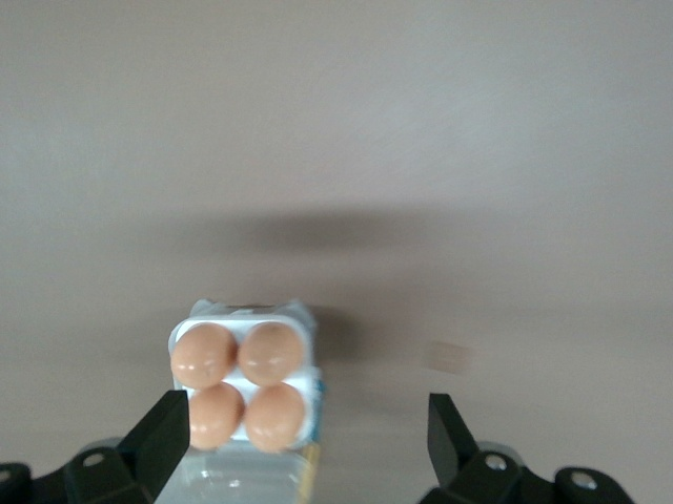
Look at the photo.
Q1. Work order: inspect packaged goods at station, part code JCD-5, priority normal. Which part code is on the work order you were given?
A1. The part code on the work order is JCD-5.

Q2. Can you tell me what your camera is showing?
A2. Two black gripper fingers are open above a plain pale surface, with an open clear plastic carton holding four brown eggs near the left finger.

Q3. the point at x=237, y=206 vs the point at x=68, y=393, which is further away
A3. point at x=68, y=393

Q4. How far is it from the box at x=304, y=390 over to the point at x=24, y=254, in cm?
A4. 25.4

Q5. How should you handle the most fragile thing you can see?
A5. Gently, with a light grip.

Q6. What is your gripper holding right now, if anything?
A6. Nothing, it's open and empty.

Q7. Which of the point at x=650, y=231 and the point at x=24, y=254 is at the greater distance from the camera?
A7. point at x=24, y=254

